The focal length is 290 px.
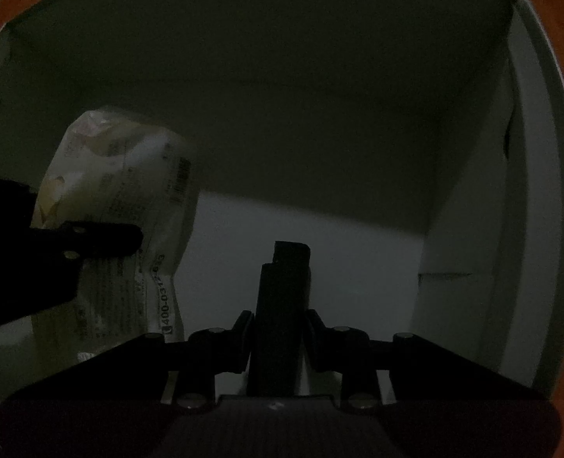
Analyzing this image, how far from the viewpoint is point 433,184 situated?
179 millimetres

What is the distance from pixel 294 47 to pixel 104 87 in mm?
194

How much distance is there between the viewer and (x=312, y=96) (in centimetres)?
19.9

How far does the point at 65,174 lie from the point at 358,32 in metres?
0.179

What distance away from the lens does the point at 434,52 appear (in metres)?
0.129

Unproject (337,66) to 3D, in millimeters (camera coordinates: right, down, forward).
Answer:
(36, -109, 171)

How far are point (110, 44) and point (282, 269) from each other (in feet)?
0.733

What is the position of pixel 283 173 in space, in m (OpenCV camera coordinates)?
(0.001, -0.037, 0.191)

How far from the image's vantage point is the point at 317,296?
177 millimetres

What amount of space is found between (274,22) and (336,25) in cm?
3.7

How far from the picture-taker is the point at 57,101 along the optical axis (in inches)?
8.21

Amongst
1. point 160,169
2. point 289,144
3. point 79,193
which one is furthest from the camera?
point 289,144

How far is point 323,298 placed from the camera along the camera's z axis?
0.177 meters

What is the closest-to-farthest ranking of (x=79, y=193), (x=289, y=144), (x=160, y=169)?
1. (x=79, y=193)
2. (x=160, y=169)
3. (x=289, y=144)

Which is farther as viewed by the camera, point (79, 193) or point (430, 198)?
point (430, 198)

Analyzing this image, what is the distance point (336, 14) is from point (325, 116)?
78 millimetres

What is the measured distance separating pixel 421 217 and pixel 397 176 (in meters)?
0.032

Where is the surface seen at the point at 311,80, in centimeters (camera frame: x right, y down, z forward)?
(2.1, -10.8, 19.2)

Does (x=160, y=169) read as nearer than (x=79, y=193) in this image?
No

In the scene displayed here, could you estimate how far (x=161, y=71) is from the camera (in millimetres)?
207

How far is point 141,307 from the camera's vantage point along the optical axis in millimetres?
164

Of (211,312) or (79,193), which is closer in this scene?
(79,193)

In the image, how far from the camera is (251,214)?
18.8cm
